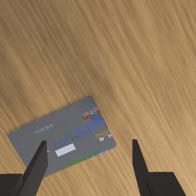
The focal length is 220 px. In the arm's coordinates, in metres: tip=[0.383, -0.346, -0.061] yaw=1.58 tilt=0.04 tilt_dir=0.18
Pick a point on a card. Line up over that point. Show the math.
Card: at (65, 135)
Spot straight below the gripper: (90, 135)
Offset right in the image ≈ -0.023 m
Offset up in the image ≈ 0.000 m
Image right, in the arm's axes = (cos(yaw), sin(yaw)) = (cos(1.58), sin(1.58)) = (-0.009, 1.000)
Image up, in the arm's axes = (-sin(yaw), cos(yaw)) = (-1.000, -0.009)
Move = offset right × image right + offset up × image up = -0.023 × (-0.009, 1.000) + 0.000 × (-1.000, -0.009) = (0.000, -0.023) m
Goal = tip + move = (0.383, -0.346) + (0.000, -0.023) = (0.383, -0.369) m
Distance to move = √(0.000² + (-0.023)²) = 0.023 m
Lined up already (within 0.02 m)? 0.023 ≥ 0.02, so no
